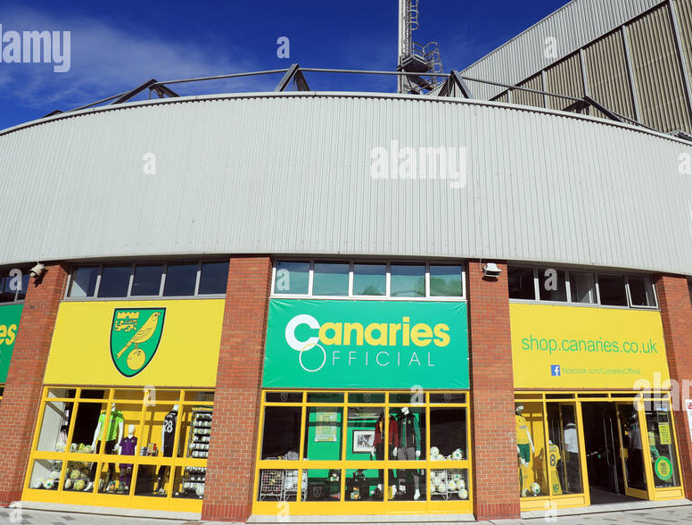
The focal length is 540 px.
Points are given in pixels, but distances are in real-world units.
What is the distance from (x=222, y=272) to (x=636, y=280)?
34.0 feet

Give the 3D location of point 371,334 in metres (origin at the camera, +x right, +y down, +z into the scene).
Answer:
(0.63, 1.53, 12.17)

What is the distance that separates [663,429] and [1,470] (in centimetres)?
1527

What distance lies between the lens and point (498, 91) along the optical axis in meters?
30.7

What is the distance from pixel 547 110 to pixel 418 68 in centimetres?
1867

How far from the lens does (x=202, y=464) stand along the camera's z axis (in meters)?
12.4

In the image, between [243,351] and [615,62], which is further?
[615,62]

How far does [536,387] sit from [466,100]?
715 cm

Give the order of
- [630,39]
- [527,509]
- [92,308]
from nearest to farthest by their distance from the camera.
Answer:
[527,509], [92,308], [630,39]

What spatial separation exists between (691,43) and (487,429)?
1934 cm

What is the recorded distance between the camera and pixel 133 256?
13.6 metres

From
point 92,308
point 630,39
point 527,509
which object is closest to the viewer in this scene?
point 527,509

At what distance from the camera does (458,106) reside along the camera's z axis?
13.3m

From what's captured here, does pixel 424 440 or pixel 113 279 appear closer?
pixel 424 440

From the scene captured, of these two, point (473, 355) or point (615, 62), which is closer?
point (473, 355)

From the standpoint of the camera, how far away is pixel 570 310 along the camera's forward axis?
41.7 feet

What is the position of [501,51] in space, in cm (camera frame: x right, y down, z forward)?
(951, -1285, 3115)

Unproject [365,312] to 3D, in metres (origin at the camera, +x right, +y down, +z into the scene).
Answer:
(0.49, 1.08, 12.32)

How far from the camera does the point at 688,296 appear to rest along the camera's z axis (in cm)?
1353

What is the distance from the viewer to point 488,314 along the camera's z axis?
12138 millimetres

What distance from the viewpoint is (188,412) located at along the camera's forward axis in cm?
1277

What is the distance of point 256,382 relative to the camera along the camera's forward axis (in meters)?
12.1

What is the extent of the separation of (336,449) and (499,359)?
3956 millimetres
